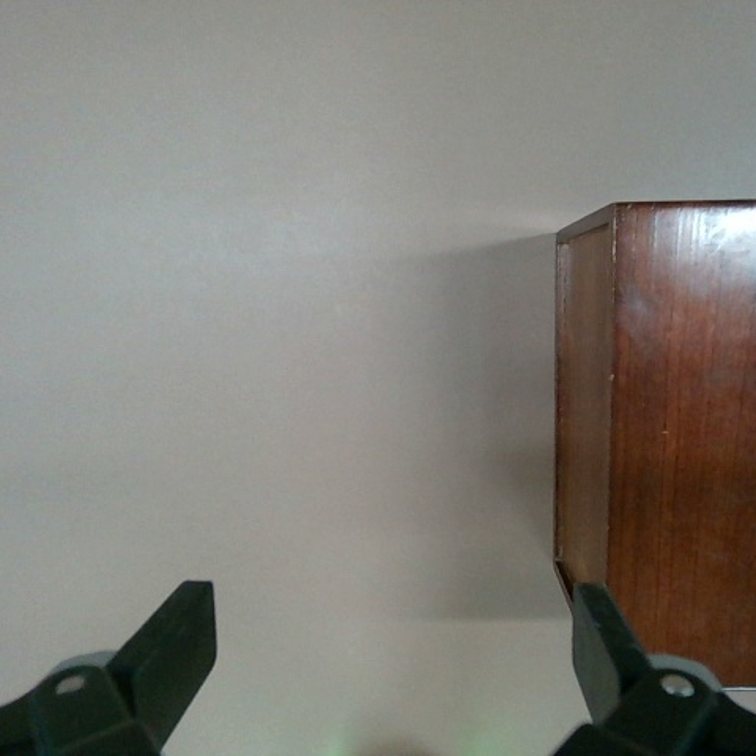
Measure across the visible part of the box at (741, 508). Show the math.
True size: about 33.8 cm
Edges: (741, 202), (741, 684)
Apparent size = 684 - 202 = 482 px
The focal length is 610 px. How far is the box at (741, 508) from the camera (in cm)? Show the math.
Distance from the camera = focal length * true size / apparent size = 610 * 33.8 / 482 = 42.8 cm
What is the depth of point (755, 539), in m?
0.420
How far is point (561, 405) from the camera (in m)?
0.591
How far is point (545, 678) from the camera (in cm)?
67.0
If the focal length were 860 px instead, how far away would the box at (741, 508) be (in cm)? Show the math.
Distance from the camera = focal length * true size / apparent size = 860 * 33.8 / 482 = 60.3 cm
